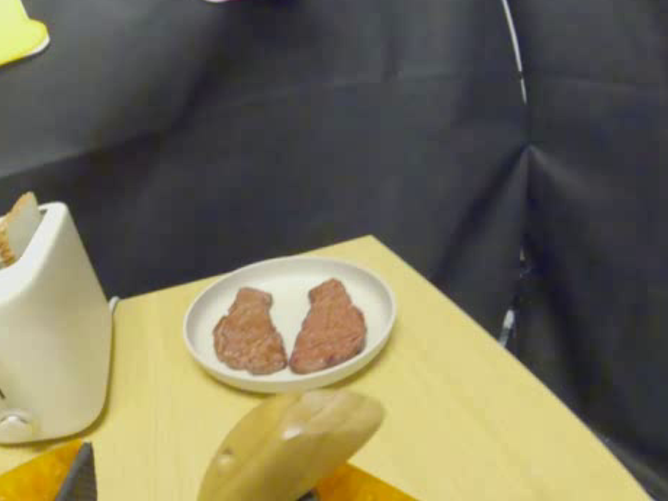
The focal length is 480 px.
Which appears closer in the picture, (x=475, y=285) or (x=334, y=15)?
(x=334, y=15)

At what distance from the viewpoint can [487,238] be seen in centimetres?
81.7

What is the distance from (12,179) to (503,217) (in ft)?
2.604

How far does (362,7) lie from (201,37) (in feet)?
0.795

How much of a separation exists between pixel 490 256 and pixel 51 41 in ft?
2.625

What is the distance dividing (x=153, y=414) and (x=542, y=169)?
755mm

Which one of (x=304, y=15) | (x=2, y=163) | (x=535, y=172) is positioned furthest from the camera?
(x=535, y=172)

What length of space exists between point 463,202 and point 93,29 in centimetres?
62.9

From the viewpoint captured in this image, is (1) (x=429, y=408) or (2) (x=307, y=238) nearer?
(1) (x=429, y=408)

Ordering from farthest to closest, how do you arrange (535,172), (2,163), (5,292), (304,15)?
(535,172) > (304,15) > (2,163) > (5,292)

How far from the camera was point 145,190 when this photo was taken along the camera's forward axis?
56.7 centimetres

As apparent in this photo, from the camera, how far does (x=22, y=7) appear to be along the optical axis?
1.386 ft

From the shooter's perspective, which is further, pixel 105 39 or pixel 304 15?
pixel 304 15

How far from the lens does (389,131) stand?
671 mm

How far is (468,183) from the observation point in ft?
2.484

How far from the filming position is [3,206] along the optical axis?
0.493m

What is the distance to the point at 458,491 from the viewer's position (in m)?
0.260

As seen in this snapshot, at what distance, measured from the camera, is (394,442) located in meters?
0.305

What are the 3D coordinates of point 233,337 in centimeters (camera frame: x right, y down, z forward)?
(-8.8, 8.9, 40.3)

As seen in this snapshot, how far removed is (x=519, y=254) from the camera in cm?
86.8

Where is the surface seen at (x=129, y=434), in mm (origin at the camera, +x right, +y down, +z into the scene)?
(-151, 167, 314)

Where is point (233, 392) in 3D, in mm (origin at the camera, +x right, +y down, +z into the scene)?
(-77, 132, 358)

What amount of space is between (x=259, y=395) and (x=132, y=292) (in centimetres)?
34.4
